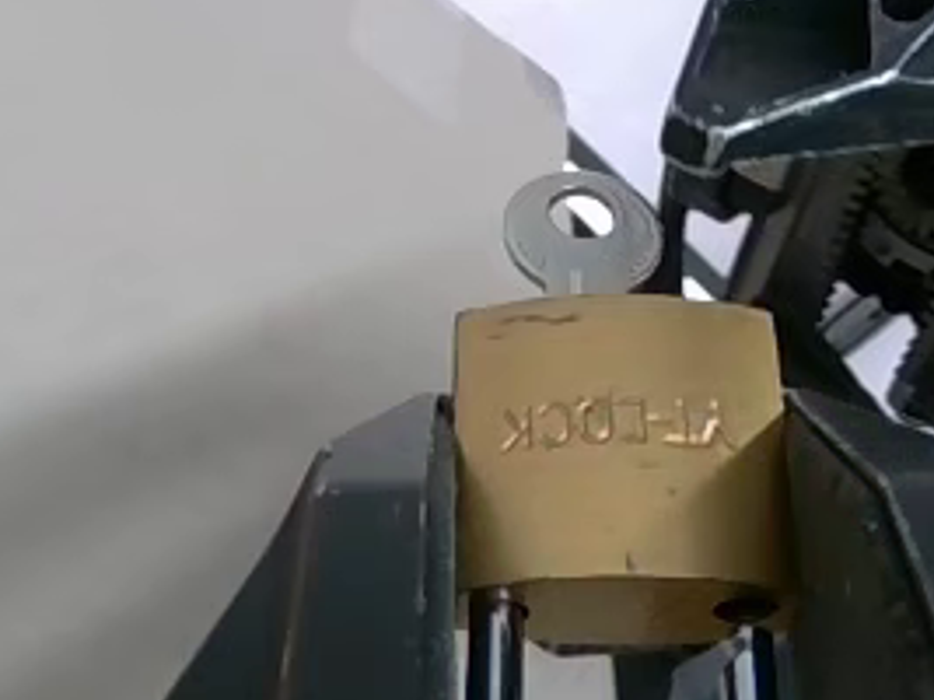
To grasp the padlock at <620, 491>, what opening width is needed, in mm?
22 mm, roughly.

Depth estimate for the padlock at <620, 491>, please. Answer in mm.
Somewhere near 89 mm.

